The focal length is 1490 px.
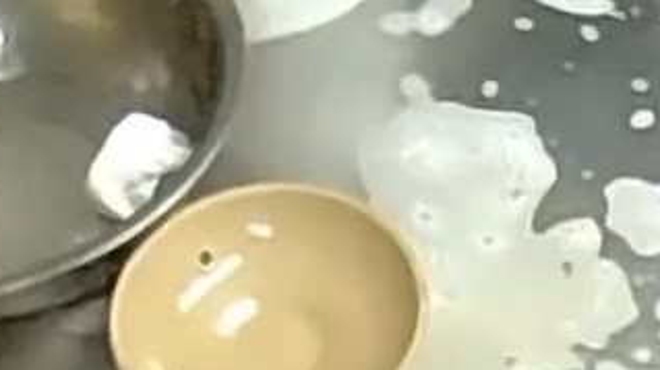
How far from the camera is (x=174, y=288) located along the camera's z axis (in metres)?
0.71

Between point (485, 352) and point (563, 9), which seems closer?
point (485, 352)

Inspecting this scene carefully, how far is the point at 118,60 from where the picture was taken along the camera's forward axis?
85.2 cm

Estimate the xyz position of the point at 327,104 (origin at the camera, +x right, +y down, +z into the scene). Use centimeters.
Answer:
(-0.1, -4.7, 86.7)

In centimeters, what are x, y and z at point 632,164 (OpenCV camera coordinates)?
(15.8, -1.1, 78.5)

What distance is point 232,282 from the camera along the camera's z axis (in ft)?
2.33

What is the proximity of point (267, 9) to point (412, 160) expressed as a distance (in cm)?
15.5

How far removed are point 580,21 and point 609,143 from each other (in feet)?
0.32

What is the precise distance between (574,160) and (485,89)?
0.244 ft

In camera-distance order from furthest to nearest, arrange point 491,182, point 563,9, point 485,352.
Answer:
1. point 563,9
2. point 491,182
3. point 485,352

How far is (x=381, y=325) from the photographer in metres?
0.71

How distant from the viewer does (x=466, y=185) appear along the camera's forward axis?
2.590 feet

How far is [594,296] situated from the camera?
0.73m

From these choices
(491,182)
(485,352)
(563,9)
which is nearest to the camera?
(485,352)

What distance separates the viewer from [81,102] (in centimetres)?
84.7

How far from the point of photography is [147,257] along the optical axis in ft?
2.35

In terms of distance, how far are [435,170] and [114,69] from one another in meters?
0.20

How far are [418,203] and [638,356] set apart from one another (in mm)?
146

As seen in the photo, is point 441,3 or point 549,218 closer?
point 549,218

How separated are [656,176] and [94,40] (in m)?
0.32

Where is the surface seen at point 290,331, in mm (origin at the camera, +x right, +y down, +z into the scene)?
(-19, 70, 709)

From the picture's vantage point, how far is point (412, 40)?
86.1 centimetres

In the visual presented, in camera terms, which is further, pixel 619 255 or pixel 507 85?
pixel 507 85
